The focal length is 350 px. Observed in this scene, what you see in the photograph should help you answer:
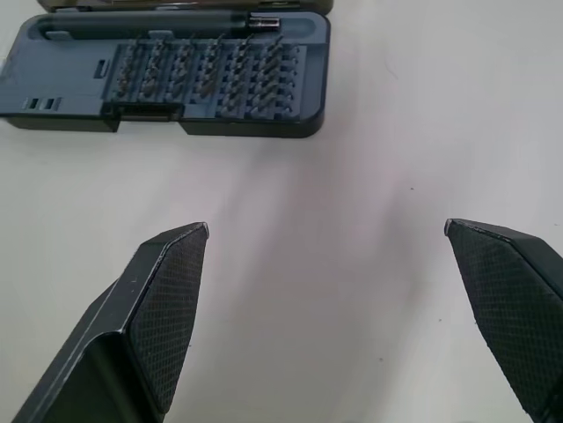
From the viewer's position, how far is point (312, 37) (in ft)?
0.665

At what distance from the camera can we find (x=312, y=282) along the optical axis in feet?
0.546

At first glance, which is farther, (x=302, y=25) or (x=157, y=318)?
(x=302, y=25)

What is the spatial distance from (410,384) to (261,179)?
11.9 centimetres

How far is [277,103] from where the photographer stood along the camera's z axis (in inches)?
7.46

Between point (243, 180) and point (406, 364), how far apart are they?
0.389ft

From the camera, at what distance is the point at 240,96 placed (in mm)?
192

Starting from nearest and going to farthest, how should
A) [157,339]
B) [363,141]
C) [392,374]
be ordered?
[157,339] → [392,374] → [363,141]

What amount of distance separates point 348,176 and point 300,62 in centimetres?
7.1

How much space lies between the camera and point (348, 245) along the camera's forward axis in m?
0.171

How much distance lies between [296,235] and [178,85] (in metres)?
0.110

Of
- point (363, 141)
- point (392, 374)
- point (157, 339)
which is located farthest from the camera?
point (363, 141)

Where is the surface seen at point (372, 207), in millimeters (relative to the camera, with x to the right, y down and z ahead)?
(49, -2, 177)

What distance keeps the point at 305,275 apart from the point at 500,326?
9.9 cm

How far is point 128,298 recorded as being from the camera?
0.061 m

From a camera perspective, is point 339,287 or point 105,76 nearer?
point 339,287

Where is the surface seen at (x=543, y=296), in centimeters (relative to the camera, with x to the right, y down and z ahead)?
(4.9, 1.6, 6.3)

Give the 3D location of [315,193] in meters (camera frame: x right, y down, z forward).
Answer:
(0.020, -0.009, 0.183)

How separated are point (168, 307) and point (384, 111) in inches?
6.68

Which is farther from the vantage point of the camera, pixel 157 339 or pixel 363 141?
pixel 363 141

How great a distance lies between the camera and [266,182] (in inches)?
7.41

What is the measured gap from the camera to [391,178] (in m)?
0.182

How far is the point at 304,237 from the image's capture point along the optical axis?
17.5 centimetres
